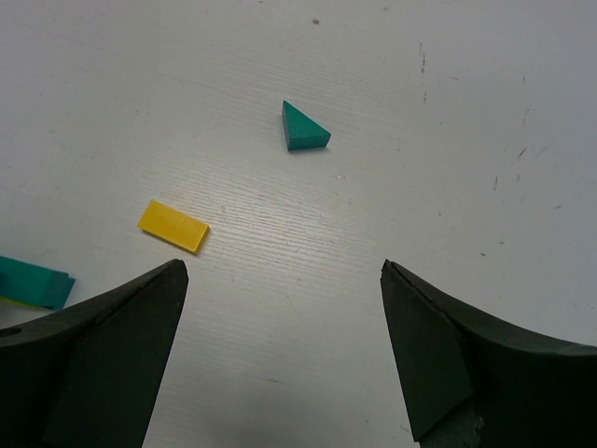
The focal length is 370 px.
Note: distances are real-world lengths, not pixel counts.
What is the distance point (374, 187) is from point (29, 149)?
0.29 m

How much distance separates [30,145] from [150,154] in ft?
0.32

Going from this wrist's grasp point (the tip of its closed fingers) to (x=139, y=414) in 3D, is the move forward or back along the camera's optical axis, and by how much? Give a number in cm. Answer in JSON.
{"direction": "back", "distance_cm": 4.2}

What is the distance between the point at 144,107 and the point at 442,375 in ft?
1.03

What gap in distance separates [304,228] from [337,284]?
54 mm

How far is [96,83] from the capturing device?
0.31 m

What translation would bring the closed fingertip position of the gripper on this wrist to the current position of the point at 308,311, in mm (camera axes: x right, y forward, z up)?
(14, 146, -49)

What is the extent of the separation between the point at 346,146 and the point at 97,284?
236mm

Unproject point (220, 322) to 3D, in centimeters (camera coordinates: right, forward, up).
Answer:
(-6.1, 28.7, -7.3)

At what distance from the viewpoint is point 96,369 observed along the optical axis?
0.277ft

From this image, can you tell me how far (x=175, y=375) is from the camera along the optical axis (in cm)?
27.6

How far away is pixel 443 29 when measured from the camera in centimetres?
36.2

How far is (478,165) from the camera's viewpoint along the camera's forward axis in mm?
337

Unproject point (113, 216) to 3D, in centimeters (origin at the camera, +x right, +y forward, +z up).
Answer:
(-15.0, 29.4, 1.1)

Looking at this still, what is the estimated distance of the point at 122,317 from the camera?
0.10 metres

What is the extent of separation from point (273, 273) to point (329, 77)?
7.40 inches

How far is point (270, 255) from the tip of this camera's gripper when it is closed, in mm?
153

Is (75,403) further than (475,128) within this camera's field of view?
No

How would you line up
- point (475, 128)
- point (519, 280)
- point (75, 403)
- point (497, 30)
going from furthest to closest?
point (497, 30)
point (475, 128)
point (519, 280)
point (75, 403)

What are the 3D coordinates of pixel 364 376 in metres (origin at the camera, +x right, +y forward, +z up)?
(0.052, 0.290, -0.117)

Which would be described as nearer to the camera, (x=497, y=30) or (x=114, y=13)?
(x=114, y=13)

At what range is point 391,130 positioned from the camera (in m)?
0.34

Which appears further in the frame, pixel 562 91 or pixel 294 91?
pixel 562 91

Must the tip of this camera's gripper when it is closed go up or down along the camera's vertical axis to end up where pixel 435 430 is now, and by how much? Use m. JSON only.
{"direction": "down", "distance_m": 0.035}

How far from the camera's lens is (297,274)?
0.30 metres

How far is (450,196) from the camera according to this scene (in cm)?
32.8

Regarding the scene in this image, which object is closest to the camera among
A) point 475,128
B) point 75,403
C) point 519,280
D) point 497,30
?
point 75,403
